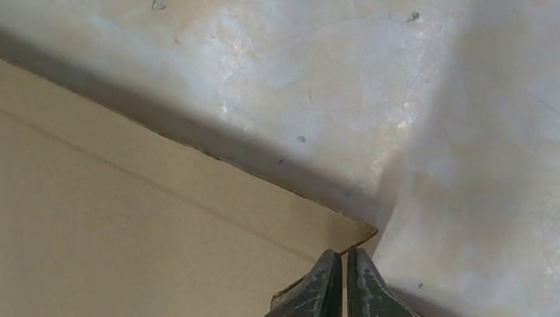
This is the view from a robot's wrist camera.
| the spot at [442, 35] camera depth | 143mm. |
| the spot at [103, 186] observed depth | 215mm. |
| depth to the spot at [92, 262] | 235mm. |
| measured depth of the spot at [168, 301] | 224mm. |
| range to the spot at [89, 277] | 240mm. |
